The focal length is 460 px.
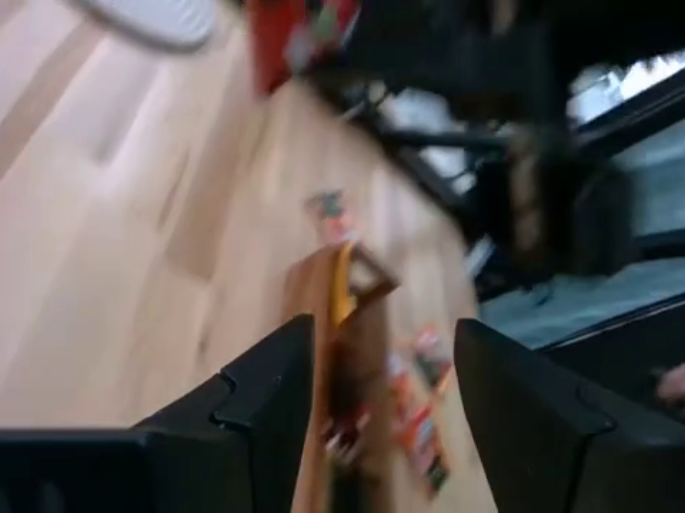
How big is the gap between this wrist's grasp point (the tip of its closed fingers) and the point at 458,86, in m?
0.081

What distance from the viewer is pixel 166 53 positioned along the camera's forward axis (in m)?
0.400

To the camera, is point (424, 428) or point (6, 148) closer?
point (6, 148)

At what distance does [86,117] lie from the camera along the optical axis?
306 millimetres

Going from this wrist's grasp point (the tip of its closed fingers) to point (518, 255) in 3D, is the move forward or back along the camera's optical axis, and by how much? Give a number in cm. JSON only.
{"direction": "forward", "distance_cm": 6.6}

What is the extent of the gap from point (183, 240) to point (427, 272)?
1.241 feet

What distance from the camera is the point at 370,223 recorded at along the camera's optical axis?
0.559 m

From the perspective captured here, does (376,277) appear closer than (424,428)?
Yes

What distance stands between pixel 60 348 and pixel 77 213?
3.24 inches

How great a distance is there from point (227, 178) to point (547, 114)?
29.1 cm

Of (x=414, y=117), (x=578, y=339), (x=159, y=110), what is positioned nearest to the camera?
(x=159, y=110)

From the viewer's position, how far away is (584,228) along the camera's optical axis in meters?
0.152

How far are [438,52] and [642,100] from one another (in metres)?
0.679

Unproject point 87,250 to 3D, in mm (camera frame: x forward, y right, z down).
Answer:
(266, -146, -4)

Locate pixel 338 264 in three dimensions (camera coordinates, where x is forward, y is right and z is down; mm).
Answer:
(349, -2, 6)

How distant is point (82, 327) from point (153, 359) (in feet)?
0.140

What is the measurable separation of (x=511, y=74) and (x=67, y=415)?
9.42 inches

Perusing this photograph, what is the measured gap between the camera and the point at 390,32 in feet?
0.444

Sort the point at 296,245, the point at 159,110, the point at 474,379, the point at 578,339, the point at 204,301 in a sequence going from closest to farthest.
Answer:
the point at 474,379
the point at 204,301
the point at 159,110
the point at 296,245
the point at 578,339

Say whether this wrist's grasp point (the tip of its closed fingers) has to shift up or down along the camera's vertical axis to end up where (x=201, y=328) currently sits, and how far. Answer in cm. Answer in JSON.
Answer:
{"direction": "down", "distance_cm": 2.7}

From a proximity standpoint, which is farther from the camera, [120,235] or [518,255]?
[120,235]

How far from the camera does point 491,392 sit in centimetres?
8.6

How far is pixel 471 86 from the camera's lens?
0.456 feet

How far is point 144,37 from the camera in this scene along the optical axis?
1.253 feet

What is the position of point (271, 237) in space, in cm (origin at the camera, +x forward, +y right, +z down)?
(40.2, -6.1, -1.7)

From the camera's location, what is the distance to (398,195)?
66.8 cm

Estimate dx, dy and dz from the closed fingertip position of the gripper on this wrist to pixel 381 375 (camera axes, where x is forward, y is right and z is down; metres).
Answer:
(0.252, 0.018, 0.073)
